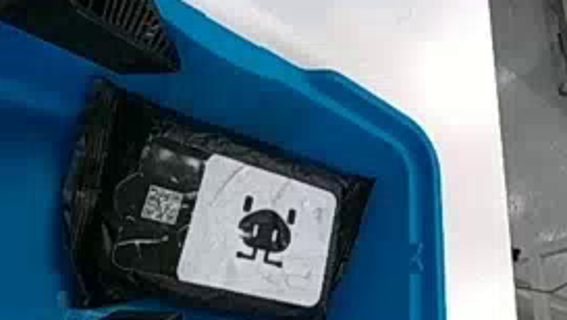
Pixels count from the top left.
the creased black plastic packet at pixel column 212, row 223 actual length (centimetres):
12.4
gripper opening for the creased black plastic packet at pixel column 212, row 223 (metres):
0.076
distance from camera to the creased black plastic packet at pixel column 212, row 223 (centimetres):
19.1
